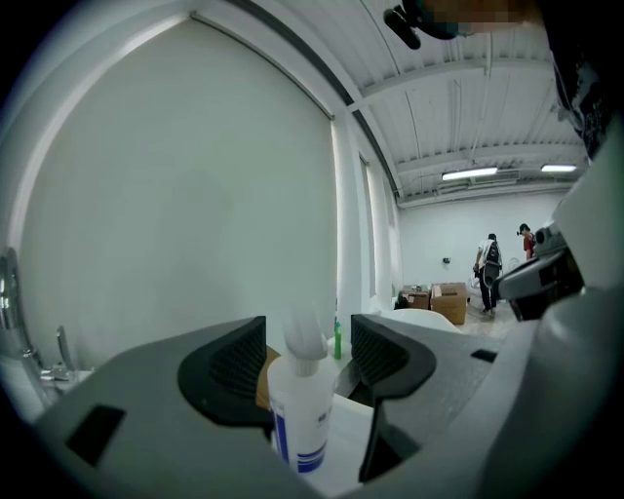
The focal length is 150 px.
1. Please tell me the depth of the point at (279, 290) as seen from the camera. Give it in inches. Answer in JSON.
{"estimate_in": 26.1}
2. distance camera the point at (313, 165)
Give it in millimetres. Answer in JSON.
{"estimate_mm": 943}
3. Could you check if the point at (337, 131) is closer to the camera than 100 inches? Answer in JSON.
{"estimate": true}
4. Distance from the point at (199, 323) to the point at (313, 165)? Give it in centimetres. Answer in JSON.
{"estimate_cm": 106.7}
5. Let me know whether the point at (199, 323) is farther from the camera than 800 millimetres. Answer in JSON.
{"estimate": false}
